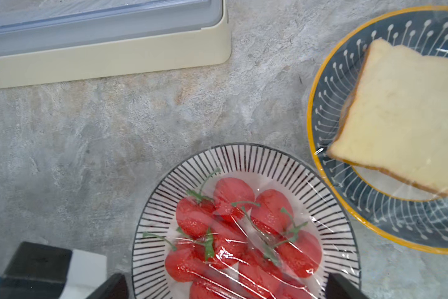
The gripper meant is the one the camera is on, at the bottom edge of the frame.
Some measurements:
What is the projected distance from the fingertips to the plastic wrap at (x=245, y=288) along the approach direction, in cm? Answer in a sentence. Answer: The fingertips would come level with the plastic wrap at (x=245, y=288) after a forward move of 5.9 cm.
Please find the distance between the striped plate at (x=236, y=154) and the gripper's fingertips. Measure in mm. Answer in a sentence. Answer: The Euclidean distance from the gripper fingertips to the striped plate at (x=236, y=154) is 129 mm.
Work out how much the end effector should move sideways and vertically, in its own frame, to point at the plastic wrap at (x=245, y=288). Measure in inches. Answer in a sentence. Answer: The in-plane displacement from the gripper axis to the plastic wrap at (x=245, y=288) amounts to 0.5 in right and 3.5 in down.
